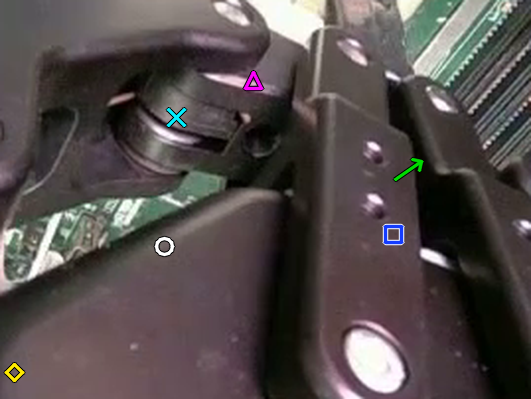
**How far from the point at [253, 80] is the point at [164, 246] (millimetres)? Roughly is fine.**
42

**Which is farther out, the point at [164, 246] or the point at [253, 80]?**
point at [253, 80]

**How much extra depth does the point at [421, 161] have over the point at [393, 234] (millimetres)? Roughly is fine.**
26

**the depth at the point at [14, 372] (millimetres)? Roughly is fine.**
54

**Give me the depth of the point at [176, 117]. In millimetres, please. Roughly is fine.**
105

